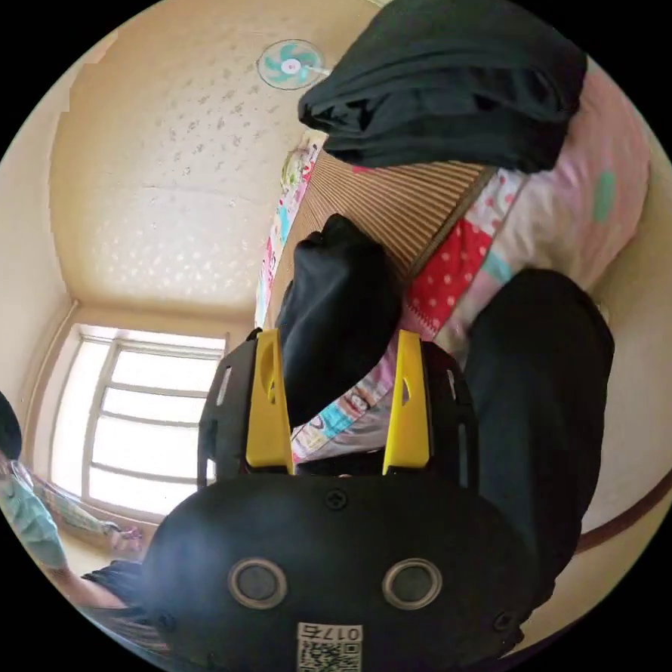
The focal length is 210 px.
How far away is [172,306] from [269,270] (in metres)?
1.351

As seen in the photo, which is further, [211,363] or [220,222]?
[211,363]

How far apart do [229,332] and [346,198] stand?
195.9 centimetres

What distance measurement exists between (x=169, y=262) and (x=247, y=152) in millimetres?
1112

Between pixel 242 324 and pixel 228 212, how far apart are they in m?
1.113

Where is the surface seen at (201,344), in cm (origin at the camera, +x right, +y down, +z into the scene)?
(-138.5, 9.0, 191.9)

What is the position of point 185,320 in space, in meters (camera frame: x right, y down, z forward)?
(-1.536, -0.156, 1.838)

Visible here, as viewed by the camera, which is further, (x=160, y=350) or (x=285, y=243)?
(x=160, y=350)

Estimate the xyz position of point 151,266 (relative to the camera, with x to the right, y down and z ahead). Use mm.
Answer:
(-1647, -618, 1397)

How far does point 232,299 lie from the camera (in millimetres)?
1900

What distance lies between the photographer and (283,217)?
1.141 m

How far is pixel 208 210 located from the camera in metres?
1.232

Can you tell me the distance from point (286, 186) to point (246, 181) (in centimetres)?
36.3

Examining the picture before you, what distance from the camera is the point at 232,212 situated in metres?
1.303

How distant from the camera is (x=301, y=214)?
72.0cm

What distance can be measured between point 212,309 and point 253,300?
45.2cm

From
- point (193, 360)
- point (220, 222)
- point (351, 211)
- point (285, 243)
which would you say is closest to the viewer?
point (351, 211)

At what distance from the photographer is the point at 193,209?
1.190 metres

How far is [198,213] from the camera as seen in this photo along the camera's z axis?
48.13 inches

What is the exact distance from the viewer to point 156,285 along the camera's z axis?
154.7 centimetres

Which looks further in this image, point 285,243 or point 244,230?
point 244,230

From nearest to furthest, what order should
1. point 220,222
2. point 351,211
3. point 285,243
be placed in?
point 351,211 → point 285,243 → point 220,222

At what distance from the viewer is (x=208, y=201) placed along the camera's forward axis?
1.188 m
